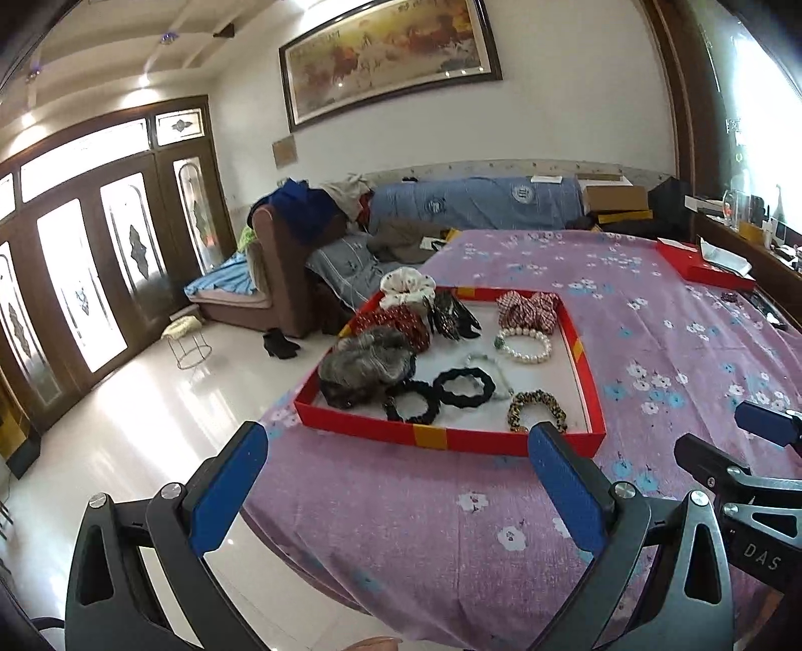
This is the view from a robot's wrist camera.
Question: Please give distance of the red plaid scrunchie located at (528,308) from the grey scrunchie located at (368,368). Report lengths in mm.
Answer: Straight line: 228 mm.

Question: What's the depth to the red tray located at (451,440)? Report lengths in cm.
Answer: About 22.2 cm.

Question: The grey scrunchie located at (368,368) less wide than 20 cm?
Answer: Yes

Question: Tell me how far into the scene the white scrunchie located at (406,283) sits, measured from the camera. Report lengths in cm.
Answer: It's 42.9 cm away.

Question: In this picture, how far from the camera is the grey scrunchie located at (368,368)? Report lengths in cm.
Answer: 24.5 cm from the camera.

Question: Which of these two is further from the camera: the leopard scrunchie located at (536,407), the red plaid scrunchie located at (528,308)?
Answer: The more distant is the red plaid scrunchie.

